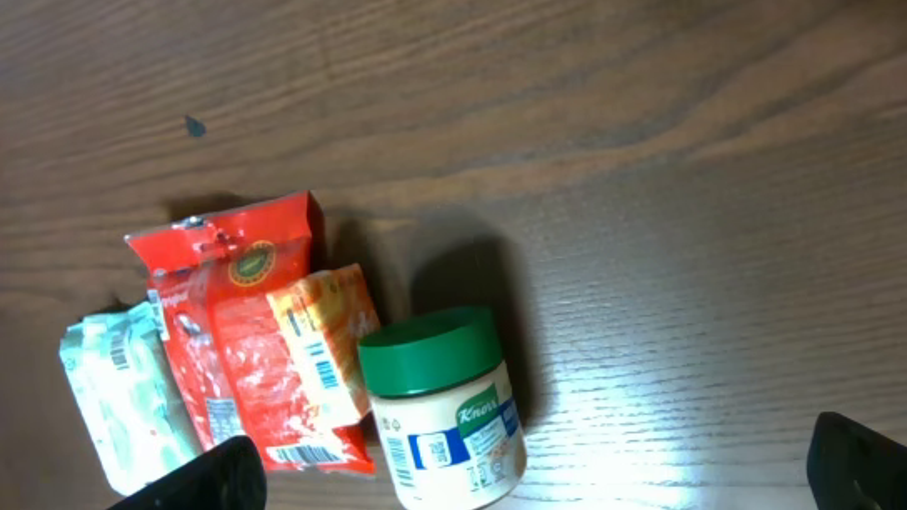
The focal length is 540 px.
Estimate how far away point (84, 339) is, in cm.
34.8
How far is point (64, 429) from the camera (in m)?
0.399
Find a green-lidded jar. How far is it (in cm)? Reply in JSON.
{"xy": [439, 430], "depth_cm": 23.3}
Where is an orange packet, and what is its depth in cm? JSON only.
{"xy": [327, 352], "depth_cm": 25.6}
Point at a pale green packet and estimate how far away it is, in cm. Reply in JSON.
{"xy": [117, 392], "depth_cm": 34.0}
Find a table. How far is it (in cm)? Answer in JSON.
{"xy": [746, 175], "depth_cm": 23.9}
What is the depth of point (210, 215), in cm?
30.6
